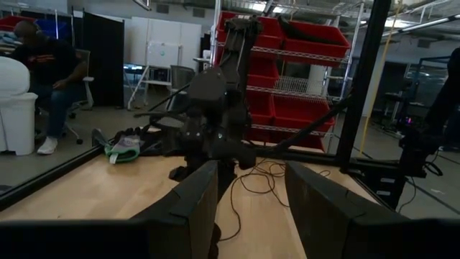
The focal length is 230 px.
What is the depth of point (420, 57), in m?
4.642
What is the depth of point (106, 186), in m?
0.472
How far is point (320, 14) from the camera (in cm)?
364.9
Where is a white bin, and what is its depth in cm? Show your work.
Pixel: (18, 105)
Endpoints: (18, 96), (18, 155)
Span in pixels = 155 − 96 = 59 px
Actual span ≈ 59.5 cm
Distance from the camera = focal length × actual span / span in pixels = 230 × 59.5 / 59 = 231.9 cm
